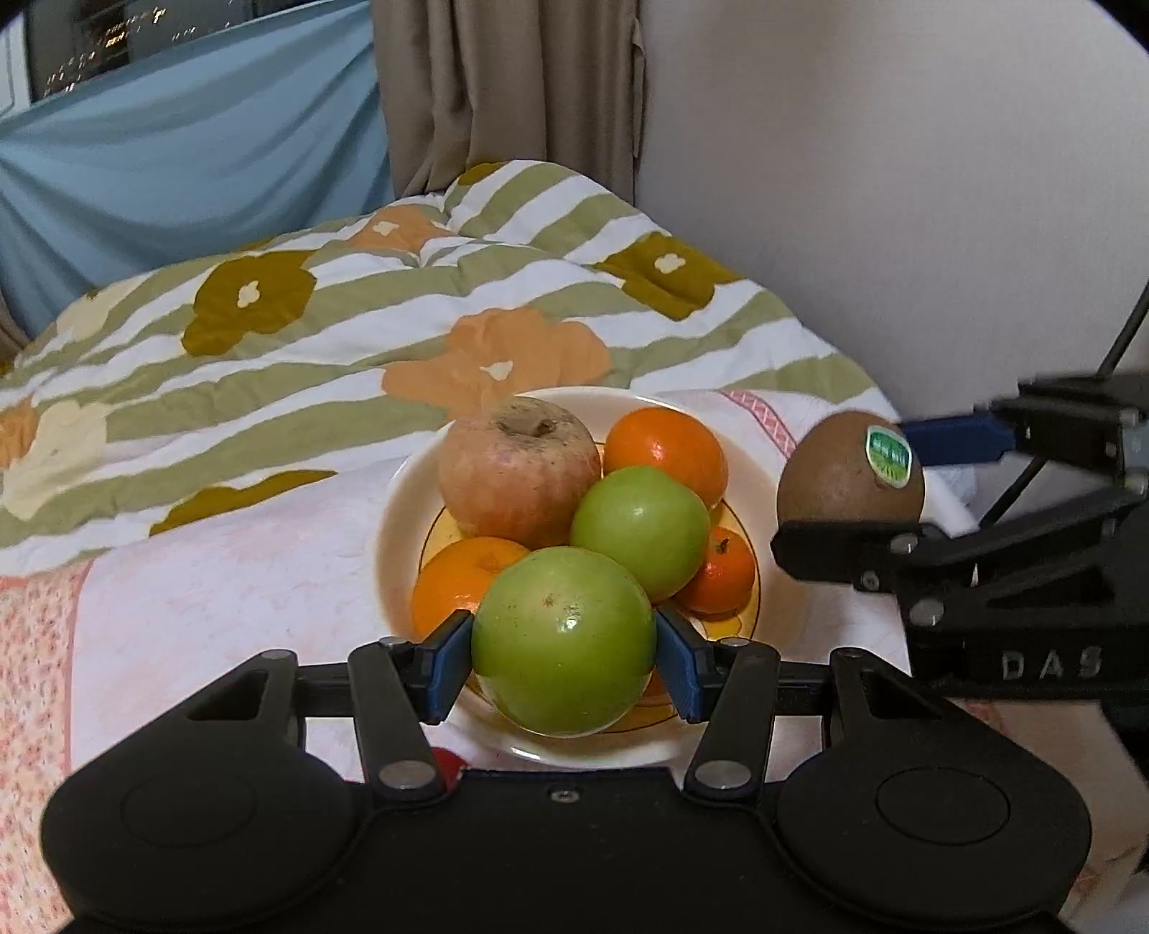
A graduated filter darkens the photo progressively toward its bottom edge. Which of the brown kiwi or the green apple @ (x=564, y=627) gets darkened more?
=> the green apple
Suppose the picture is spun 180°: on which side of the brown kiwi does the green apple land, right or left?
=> right
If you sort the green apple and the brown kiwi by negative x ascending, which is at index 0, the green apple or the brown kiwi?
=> the brown kiwi
